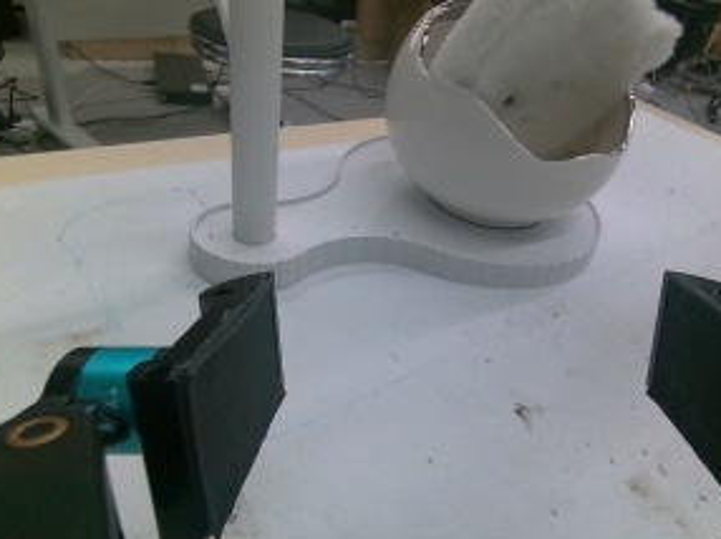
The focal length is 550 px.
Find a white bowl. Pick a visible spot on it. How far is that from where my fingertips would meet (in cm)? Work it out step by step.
Where the fingertips would meet: pixel (465, 338), depth ≈ 11.4 cm
White bowl: pixel (502, 187), depth ≈ 27.3 cm
Ahead = object depth - fingertip depth = 27.3 - 11.4 = 15.9 cm
Right of the fingertips ≈ 3.2 cm
Down from the fingertips ≈ -6.5 cm
Distance = √(ahead² + right² + down²) = √(15.9² + 3.2² + (-6.5)²) = 17.5 cm
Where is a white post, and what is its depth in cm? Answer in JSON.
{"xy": [263, 104], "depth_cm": 22.0}
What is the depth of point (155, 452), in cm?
7.1
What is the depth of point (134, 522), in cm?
16.0
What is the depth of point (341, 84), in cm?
241.5
